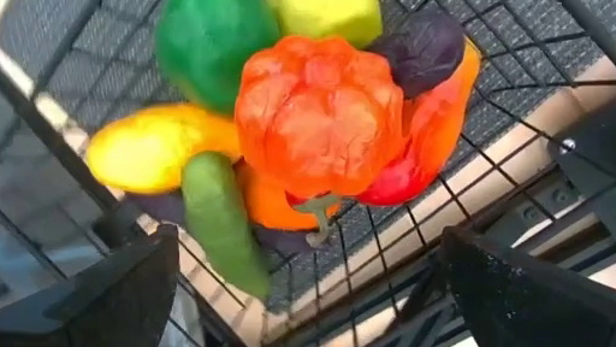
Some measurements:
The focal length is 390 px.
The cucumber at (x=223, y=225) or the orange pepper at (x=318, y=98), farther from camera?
My answer is the cucumber.

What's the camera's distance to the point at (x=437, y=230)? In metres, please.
Depth: 0.310 meters.

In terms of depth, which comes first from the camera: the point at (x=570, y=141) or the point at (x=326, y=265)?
The point at (x=570, y=141) is closest.

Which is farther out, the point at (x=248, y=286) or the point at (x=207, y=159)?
The point at (x=248, y=286), by depth.

